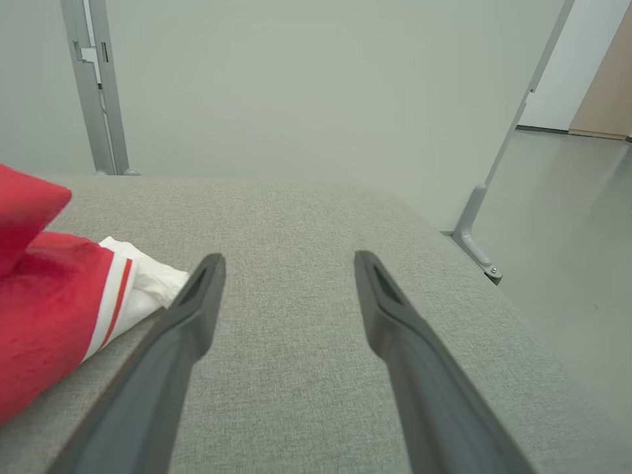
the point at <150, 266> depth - 220 mm
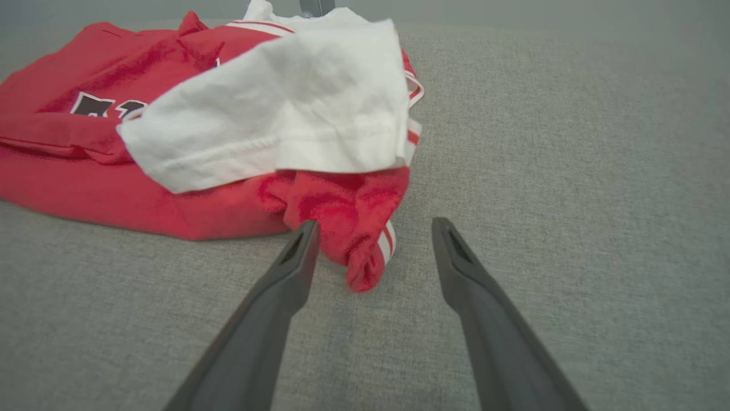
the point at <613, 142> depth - 183 mm
